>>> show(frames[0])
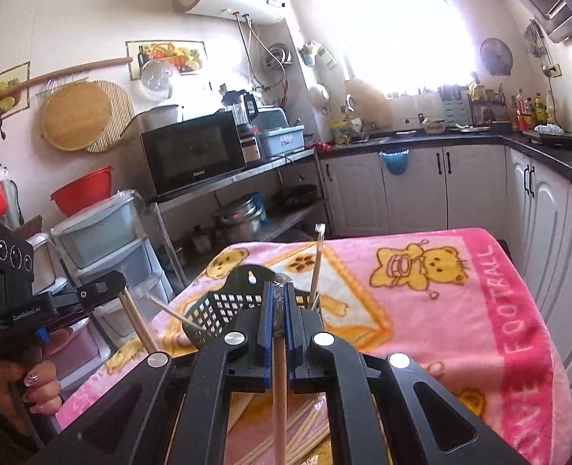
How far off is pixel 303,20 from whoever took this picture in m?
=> 1.63
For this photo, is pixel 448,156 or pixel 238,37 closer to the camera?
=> pixel 448,156
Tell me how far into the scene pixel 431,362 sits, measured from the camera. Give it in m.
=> 0.25
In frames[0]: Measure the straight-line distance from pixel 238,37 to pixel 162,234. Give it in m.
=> 1.66
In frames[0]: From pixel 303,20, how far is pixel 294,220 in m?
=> 1.90
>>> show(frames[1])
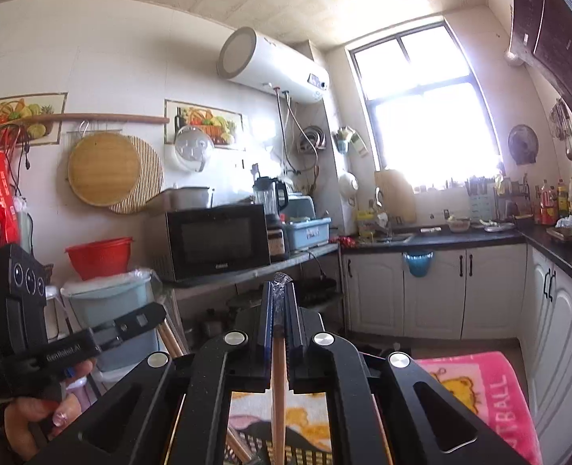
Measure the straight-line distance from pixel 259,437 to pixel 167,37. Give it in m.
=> 1.93
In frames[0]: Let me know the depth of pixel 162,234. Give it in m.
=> 0.82
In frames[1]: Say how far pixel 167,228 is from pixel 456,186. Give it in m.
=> 1.92
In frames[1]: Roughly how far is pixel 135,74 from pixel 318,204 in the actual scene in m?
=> 1.64
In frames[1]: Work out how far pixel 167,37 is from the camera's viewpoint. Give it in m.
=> 1.10
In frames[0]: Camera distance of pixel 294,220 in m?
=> 1.41
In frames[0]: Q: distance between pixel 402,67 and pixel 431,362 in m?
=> 2.10
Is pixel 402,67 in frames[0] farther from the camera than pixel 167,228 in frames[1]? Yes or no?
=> yes
